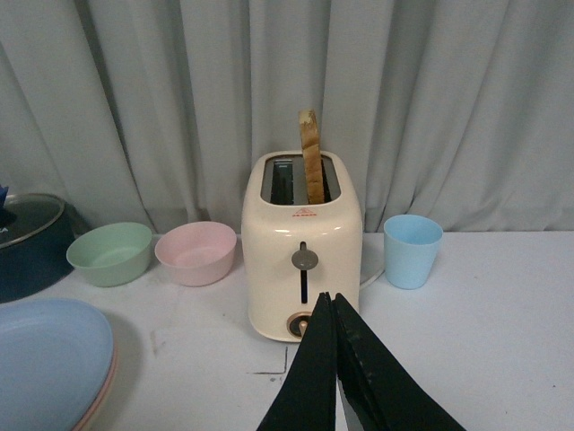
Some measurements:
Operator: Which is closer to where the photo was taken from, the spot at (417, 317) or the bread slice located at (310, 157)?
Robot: the bread slice located at (310, 157)
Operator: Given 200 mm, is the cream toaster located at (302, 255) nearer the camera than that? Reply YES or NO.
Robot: NO
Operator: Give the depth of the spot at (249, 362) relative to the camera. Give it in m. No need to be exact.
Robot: 0.39 m
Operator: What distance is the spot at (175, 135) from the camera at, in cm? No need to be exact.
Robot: 50 cm
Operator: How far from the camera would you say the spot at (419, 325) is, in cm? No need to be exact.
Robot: 44 cm
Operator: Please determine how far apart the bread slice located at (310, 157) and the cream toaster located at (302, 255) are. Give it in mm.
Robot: 116 mm
